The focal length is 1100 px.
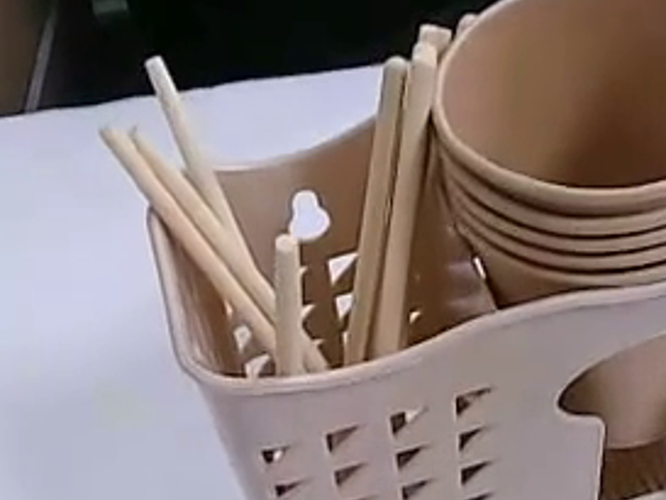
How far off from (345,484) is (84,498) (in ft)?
0.556

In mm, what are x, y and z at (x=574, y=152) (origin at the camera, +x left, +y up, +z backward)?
(-62, 25, -295)

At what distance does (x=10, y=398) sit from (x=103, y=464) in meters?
0.057

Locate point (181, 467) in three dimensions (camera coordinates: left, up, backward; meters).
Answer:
(0.056, -0.081, -0.404)

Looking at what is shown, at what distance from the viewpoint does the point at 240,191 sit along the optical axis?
0.282 meters

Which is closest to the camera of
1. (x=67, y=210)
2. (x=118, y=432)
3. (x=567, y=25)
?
(x=567, y=25)

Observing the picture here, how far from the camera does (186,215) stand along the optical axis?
0.268m

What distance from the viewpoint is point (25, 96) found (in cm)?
122.9

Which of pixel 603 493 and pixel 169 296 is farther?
pixel 603 493

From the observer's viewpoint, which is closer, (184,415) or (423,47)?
(423,47)

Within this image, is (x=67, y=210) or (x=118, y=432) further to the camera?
(x=67, y=210)

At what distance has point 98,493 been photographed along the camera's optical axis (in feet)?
1.316

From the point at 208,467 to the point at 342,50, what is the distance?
44.9cm

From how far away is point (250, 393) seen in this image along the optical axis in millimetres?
230

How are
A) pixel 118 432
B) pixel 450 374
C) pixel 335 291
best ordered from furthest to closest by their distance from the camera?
pixel 118 432 > pixel 335 291 > pixel 450 374

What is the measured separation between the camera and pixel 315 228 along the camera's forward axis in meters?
0.308

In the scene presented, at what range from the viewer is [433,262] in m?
0.274

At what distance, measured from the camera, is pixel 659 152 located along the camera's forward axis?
0.285 metres

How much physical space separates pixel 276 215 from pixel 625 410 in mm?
102

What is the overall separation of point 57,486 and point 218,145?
0.192 metres

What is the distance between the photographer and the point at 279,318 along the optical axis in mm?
275

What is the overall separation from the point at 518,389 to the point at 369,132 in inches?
2.96

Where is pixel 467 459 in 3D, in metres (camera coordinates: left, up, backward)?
(-0.033, -0.051, -0.269)
